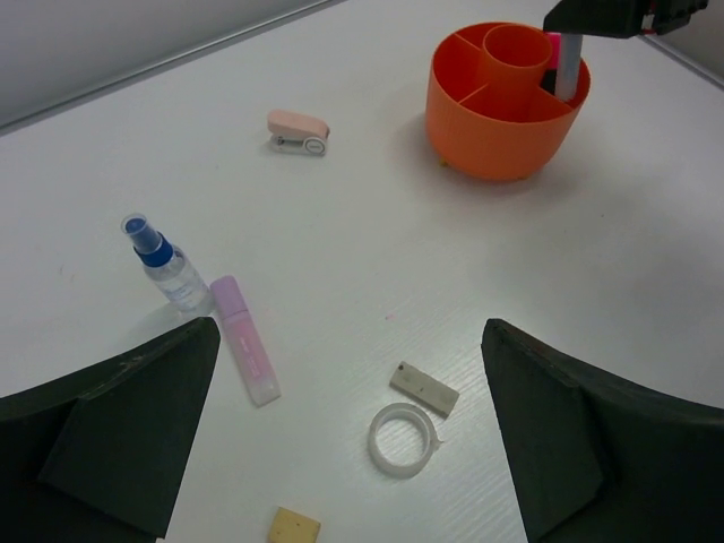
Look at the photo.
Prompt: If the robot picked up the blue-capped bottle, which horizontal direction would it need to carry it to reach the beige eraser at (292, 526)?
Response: Right

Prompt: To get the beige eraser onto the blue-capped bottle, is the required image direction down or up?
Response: Up

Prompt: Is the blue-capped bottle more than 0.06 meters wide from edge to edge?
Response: No

